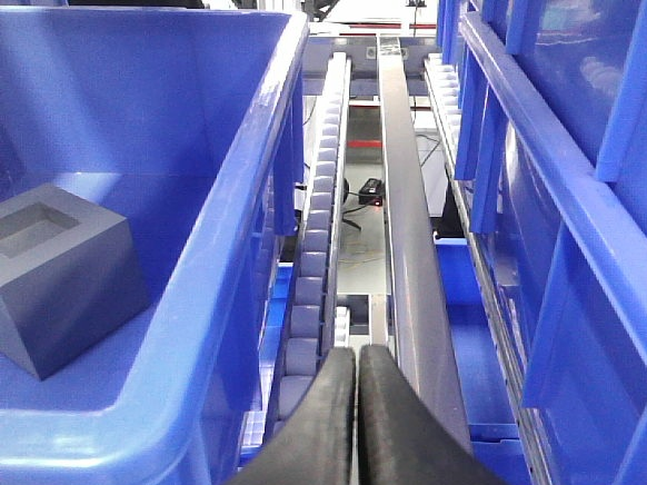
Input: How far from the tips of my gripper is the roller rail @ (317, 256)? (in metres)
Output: 0.382
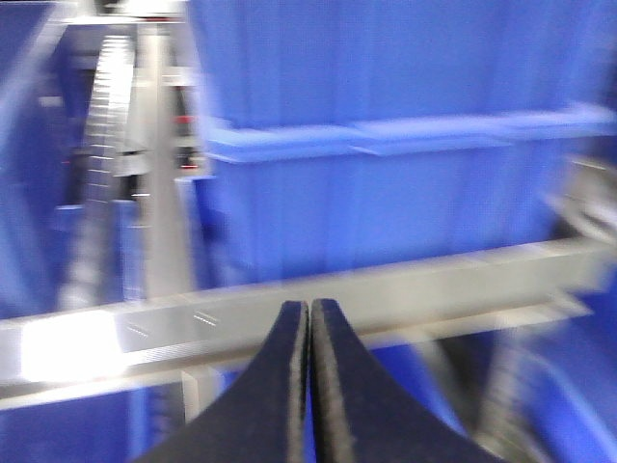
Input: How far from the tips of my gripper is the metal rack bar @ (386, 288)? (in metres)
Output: 0.398
